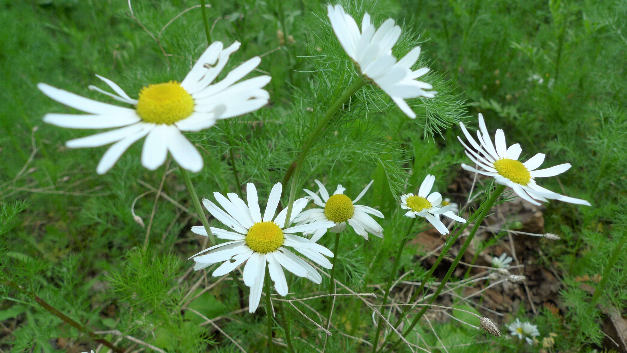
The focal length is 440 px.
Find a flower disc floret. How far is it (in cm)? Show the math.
Pixel: (164, 103)
Opposite edges: (137, 104), (193, 102)
Apparent size = √((193 - 137)² + (104 - 102)²) = 56 px
True size ≈ 1.2 cm
Distance = focal length × true size / apparent size = 440 × 1.2 / 56 = 9.4 cm
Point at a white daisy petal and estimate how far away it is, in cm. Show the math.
Pixel: (84, 103)
Opposite edges: (37, 87), (138, 120)
Apparent size = √((138 - 37)² + (120 - 87)²) = 106 px
True size ≈ 2.1 cm
Distance = focal length × true size / apparent size = 440 × 2.1 / 106 = 8.7 cm
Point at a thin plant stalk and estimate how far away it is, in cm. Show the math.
Pixel: (456, 260)
Opposite edges: (391, 350), (502, 186)
Apparent size = √((502 - 391)² + (350 - 186)²) = 198 px
True size ≈ 5.1 cm
Distance = focal length × true size / apparent size = 440 × 5.1 / 198 = 11.3 cm
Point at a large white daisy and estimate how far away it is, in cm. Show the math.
Pixel: (163, 111)
Opposite edges: (44, 120), (268, 81)
Apparent size = √((268 - 44)² + (120 - 81)²) = 227 px
True size ≈ 4.6 cm
Distance = focal length × true size / apparent size = 440 × 4.6 / 227 = 8.9 cm
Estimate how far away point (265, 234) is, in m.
0.112
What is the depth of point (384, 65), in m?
0.086
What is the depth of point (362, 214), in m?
0.141
